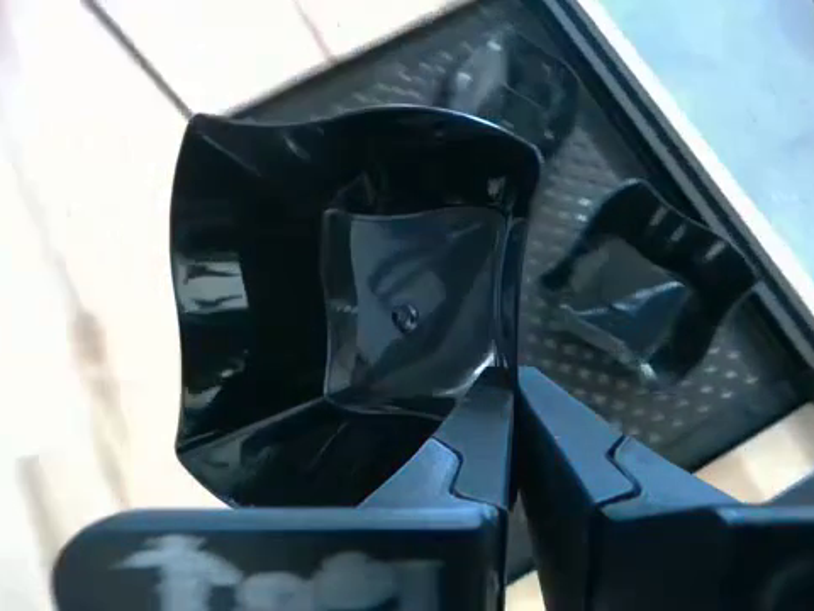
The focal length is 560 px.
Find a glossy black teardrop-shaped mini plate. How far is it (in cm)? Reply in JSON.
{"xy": [346, 214], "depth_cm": 12.9}
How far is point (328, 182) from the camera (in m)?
0.12
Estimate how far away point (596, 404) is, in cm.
30.2
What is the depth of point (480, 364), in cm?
12.5
